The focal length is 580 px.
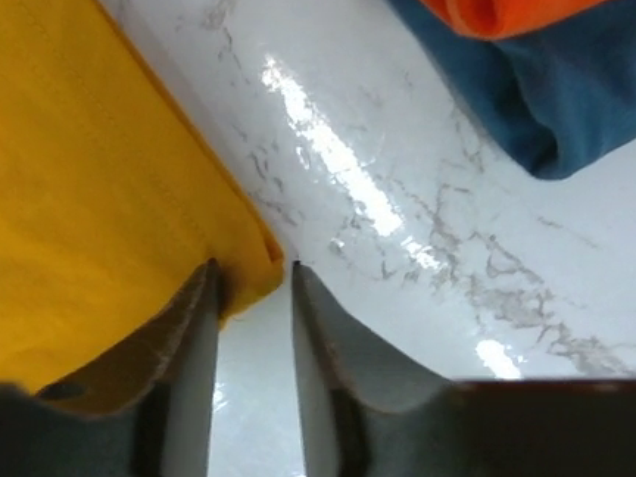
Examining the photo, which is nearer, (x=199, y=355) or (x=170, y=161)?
(x=199, y=355)

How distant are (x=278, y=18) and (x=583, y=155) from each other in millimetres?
76

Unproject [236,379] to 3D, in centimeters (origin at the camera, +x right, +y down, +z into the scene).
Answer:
(-2.3, 4.0, 16.4)

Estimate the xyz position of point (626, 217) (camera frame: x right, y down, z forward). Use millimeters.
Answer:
(87, -6, 171)

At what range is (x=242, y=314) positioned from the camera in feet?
0.518

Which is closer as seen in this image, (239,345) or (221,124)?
(221,124)

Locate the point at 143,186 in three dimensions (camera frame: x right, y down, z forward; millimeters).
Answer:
(-43, -13, 137)

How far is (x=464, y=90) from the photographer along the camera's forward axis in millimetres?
143

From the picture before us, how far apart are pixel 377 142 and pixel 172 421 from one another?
0.317ft

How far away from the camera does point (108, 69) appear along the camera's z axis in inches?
5.01

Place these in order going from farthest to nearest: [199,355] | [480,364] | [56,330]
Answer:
[480,364] > [56,330] > [199,355]

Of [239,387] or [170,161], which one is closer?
[170,161]

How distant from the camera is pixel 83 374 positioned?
80 mm

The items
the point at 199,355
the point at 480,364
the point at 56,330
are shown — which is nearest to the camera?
the point at 199,355

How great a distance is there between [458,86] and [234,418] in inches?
4.34

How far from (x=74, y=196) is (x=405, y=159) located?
0.085 metres

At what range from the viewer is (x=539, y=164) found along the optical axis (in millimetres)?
143

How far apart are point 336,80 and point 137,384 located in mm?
93

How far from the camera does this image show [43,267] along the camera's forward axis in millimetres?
139

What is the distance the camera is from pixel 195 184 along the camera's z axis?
0.140 metres

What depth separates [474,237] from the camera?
0.164m

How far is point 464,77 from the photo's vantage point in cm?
14.1

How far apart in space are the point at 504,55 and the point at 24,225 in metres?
0.121
